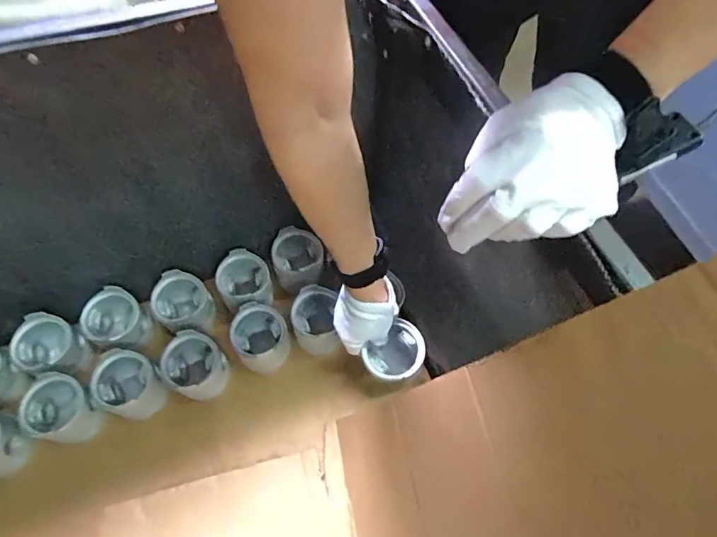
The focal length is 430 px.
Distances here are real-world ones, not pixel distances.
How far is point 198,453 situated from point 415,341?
366 mm

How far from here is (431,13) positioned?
404 mm

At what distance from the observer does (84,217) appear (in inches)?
21.08

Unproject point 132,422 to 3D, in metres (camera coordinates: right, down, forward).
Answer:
(-0.351, 0.238, 0.659)

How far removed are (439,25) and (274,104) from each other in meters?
0.196

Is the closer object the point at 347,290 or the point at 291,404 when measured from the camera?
the point at 347,290

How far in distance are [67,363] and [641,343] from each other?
0.712 m

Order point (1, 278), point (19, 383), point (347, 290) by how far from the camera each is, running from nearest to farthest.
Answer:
point (347, 290) → point (1, 278) → point (19, 383)

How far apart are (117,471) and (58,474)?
7.6cm

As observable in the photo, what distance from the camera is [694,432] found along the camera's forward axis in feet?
0.813

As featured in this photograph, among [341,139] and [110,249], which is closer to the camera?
[341,139]

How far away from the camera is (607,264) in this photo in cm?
28.8

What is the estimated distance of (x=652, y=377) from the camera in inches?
10.55

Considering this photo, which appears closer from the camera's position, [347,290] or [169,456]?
[347,290]

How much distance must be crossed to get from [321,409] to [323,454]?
6.4cm

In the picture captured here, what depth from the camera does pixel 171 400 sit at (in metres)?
0.674

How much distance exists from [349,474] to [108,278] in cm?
46.0

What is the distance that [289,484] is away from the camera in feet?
2.042

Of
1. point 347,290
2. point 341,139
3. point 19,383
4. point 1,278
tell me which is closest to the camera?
point 341,139

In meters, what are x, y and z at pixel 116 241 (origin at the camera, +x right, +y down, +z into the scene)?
(-0.340, -0.037, 0.597)

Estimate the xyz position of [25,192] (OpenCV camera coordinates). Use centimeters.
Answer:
(-36.7, -8.4, 46.5)

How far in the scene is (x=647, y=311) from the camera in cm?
26.5

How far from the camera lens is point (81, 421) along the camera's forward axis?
2.030 feet
